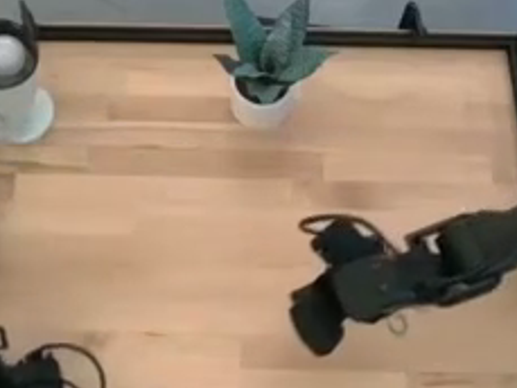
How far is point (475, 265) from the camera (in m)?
0.71
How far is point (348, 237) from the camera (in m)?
0.82
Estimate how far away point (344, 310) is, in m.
0.83
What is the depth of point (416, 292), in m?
0.73
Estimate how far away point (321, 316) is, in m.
0.78
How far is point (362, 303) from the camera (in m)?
0.71
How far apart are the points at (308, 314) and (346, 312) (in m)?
0.08
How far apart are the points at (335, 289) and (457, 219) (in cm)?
17.0
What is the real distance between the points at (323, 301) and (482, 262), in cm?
17.7
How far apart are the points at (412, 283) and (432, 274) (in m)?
0.03
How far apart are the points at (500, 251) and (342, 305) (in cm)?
19.6
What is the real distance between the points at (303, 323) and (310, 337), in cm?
1.7
